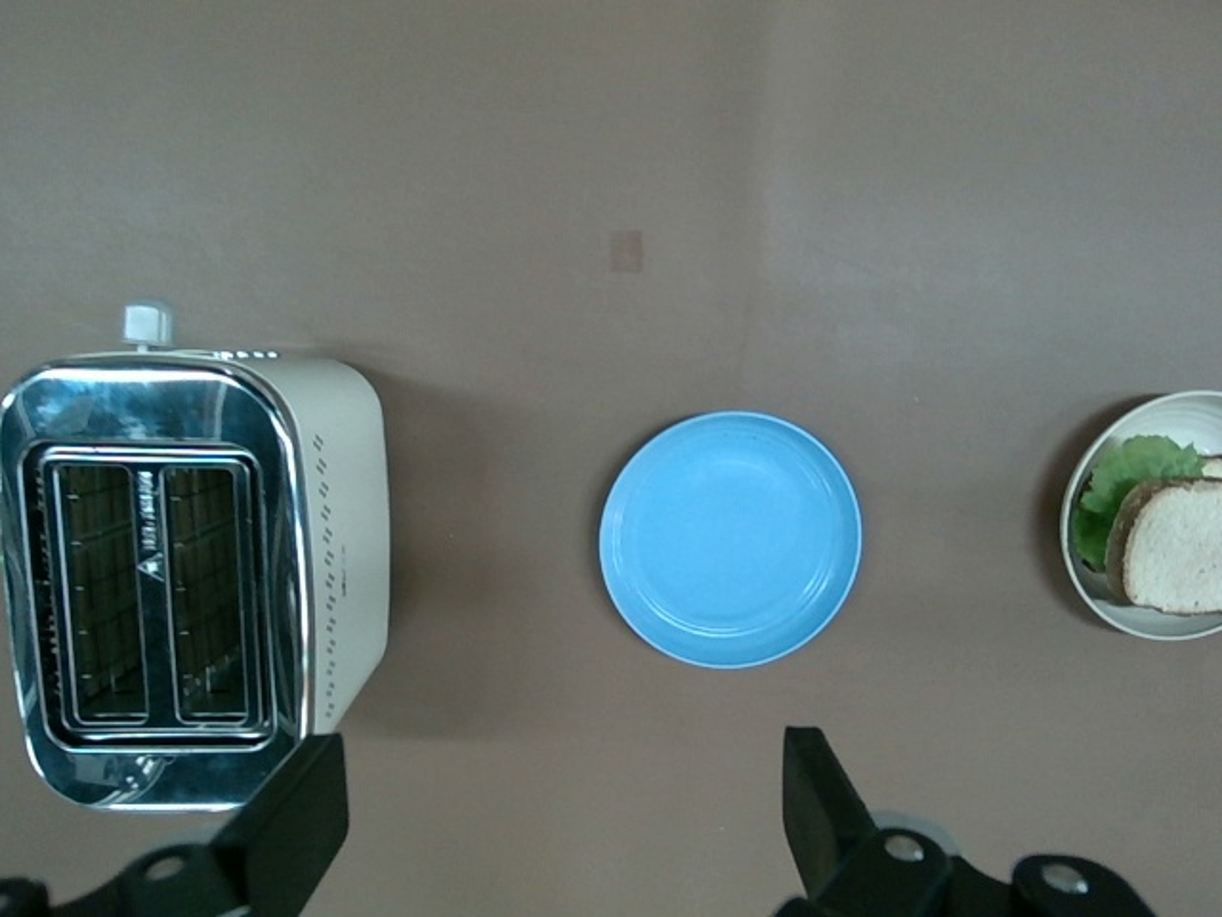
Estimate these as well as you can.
The blue plate — how wide is it in reality? Answer in centimetres.

20

Camera-to-blue plate range? Answer in centimetres.

57

How far is it from the blue plate at x=730, y=537 over to the sandwich at x=1173, y=545? Answer in centimetres.

32

Need depth of the sandwich from the camera. Answer in centimetres.

53

